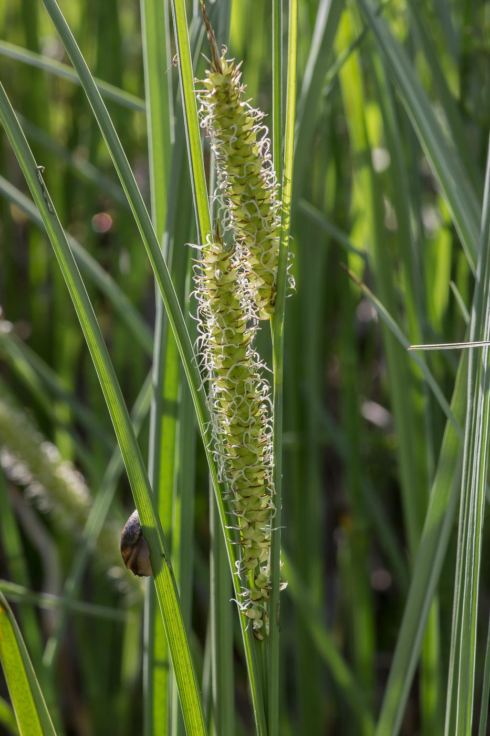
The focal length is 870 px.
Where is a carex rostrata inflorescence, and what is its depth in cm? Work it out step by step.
Position in the image: (237, 415)
Opposite edges: (216, 235), (260, 636)
Size in the image = √((260 − 216)² + (636 − 235)²) = 403 px
True size ≈ 5.5 cm
Distance = focal length × true size / size in the image = 870 × 5.5 / 403 = 11.9 cm
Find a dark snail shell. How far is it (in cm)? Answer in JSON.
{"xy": [135, 548], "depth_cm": 12.9}
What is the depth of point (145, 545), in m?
0.13
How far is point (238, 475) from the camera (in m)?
0.12
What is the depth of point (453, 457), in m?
0.17
